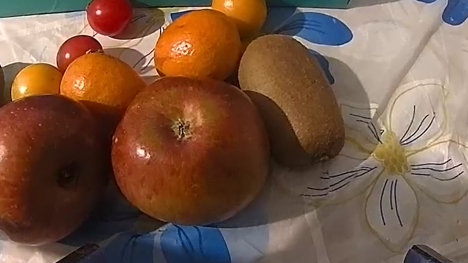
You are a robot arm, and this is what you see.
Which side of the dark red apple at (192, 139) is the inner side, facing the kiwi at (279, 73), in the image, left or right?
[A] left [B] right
B
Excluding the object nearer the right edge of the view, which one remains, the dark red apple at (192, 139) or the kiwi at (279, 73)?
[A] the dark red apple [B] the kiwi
A
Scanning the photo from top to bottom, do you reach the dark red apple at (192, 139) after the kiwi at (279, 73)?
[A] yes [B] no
A
